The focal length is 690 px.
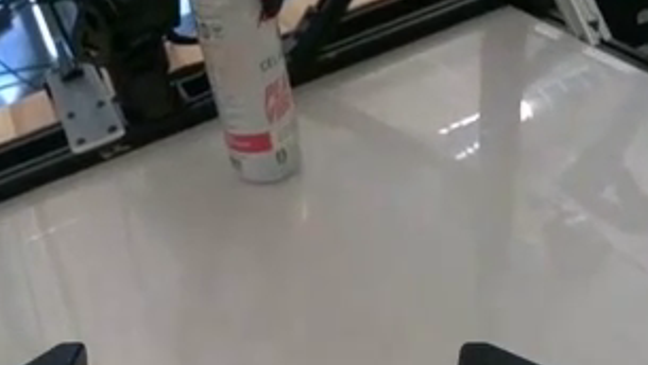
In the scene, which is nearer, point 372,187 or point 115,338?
point 115,338

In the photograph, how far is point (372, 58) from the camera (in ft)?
2.26

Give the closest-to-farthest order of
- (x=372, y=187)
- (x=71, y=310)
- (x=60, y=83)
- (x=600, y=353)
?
(x=600, y=353) → (x=71, y=310) → (x=372, y=187) → (x=60, y=83)

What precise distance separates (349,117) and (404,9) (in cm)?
16.8

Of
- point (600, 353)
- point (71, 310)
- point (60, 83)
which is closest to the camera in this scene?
point (600, 353)

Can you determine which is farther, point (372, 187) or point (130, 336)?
point (372, 187)

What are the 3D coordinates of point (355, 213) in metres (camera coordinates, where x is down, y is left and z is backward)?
(0.023, -0.021, -0.511)

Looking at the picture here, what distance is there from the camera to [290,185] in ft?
1.79

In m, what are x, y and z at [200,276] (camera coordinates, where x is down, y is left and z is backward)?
(0.066, 0.087, -0.475)

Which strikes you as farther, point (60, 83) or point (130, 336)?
point (60, 83)

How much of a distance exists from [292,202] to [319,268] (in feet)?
0.25

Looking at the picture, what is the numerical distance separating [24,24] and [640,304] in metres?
2.65

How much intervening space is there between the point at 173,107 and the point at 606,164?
349 millimetres

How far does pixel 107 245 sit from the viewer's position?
0.52 metres

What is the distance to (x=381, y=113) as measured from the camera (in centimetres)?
61.1

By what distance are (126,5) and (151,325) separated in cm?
25.1

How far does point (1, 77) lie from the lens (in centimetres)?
231.0

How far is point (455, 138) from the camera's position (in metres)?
0.57

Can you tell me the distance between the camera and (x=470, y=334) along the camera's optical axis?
1.352 feet

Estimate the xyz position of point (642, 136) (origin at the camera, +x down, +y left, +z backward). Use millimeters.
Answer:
(-30, -223, -538)

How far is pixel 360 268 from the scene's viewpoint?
0.46 meters

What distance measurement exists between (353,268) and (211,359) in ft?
0.38

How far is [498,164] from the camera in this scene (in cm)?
53.6
